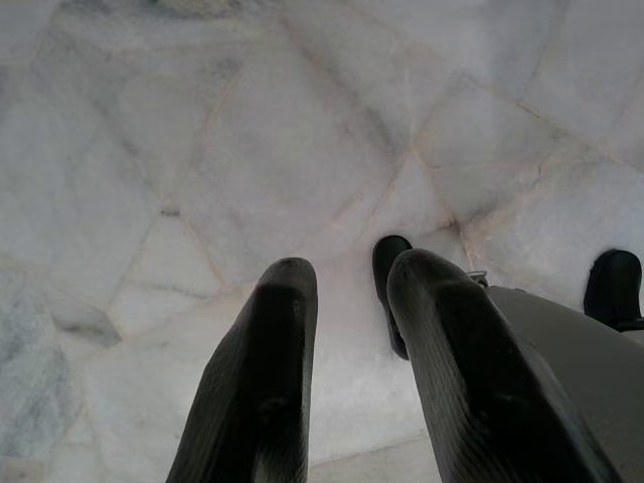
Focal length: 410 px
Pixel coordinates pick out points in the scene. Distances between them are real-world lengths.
Measure pixel x=545, y=176 to pixel x=403, y=257, straight line.
About 25.7in.

Ranking pixel x=403, y=257 and pixel x=171, y=99 by distance from the camera, which comes out farther?
Pixel x=171, y=99.

Estimate the camera's range to pixel x=115, y=320.
About 27.7in.

